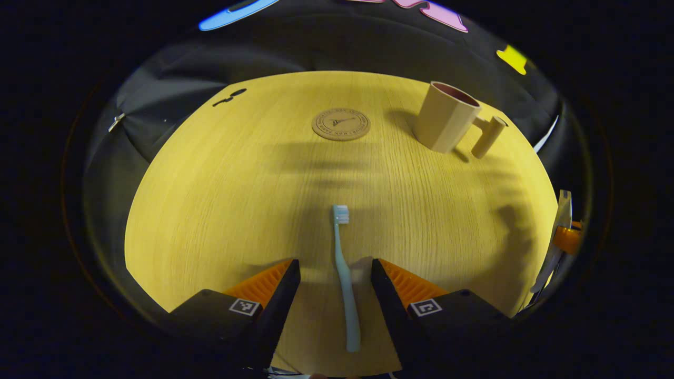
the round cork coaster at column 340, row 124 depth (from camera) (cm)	26
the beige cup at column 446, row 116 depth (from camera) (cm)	16
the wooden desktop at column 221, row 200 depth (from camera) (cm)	19
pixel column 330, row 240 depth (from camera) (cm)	17
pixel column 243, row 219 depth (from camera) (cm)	18
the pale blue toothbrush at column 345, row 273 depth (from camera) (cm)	14
